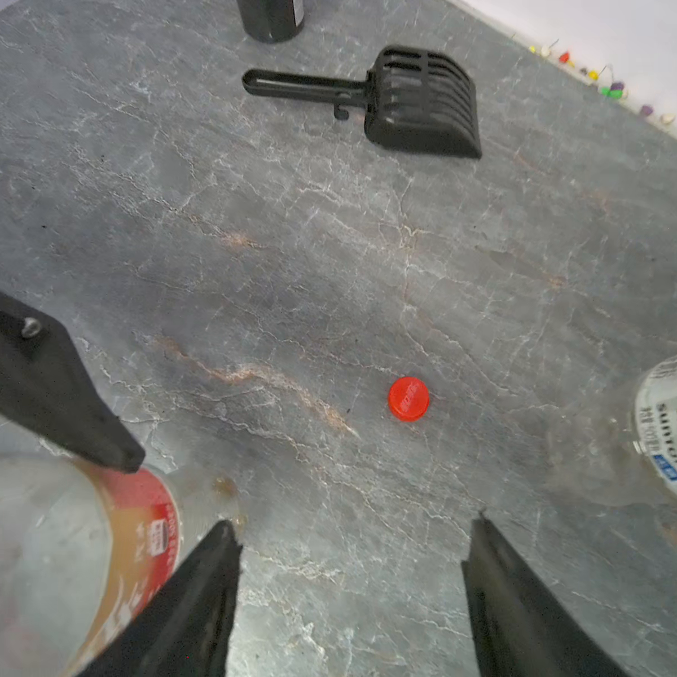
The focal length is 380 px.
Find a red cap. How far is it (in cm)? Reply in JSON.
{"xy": [409, 396], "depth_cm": 27.1}
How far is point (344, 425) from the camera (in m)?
0.276
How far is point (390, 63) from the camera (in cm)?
34.9
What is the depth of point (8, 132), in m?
0.368
